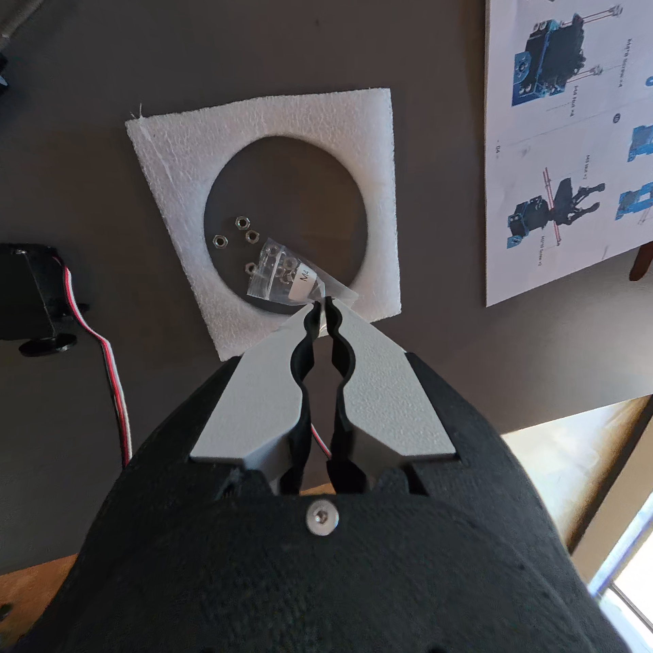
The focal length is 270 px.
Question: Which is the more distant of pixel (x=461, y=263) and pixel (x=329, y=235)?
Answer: Pixel (x=461, y=263)

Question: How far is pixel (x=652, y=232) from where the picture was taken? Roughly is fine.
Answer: About 22 centimetres

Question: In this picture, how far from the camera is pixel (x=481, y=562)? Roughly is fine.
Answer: About 4 centimetres

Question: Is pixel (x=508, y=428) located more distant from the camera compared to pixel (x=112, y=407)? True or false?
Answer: True

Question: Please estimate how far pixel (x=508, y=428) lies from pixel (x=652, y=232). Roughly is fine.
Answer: About 21 centimetres

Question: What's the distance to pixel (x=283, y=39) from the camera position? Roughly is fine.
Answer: About 12 centimetres

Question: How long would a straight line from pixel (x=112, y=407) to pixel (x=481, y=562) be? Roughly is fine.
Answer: About 20 centimetres

